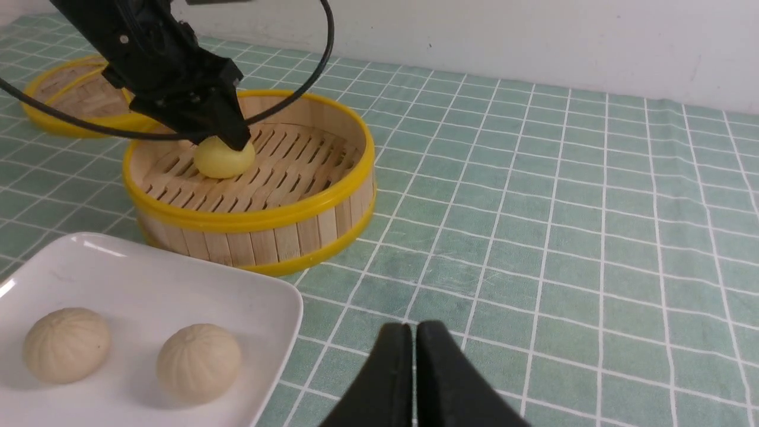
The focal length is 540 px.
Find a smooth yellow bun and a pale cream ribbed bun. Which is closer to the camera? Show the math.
Smooth yellow bun: at (222, 159), depth ≈ 51.2 cm
Pale cream ribbed bun: at (66, 343), depth ≈ 35.5 cm
Depths: 35.5 < 51.2
Closer: pale cream ribbed bun
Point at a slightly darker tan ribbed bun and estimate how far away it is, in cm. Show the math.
Location: (198, 361)
Edges: (173, 334), (226, 392)
Size in pixels = √((226 - 173)² + (392 - 334)²) = 79 px
Real size ≈ 5.2 cm
Distance from the camera = focal length × real size / size in pixels = 540 × 5.2 / 79 = 35.5 cm
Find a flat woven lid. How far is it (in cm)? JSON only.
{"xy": [76, 95], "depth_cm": 68.3}
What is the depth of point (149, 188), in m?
0.509
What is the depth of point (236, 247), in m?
0.437
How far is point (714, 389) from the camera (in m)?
0.374
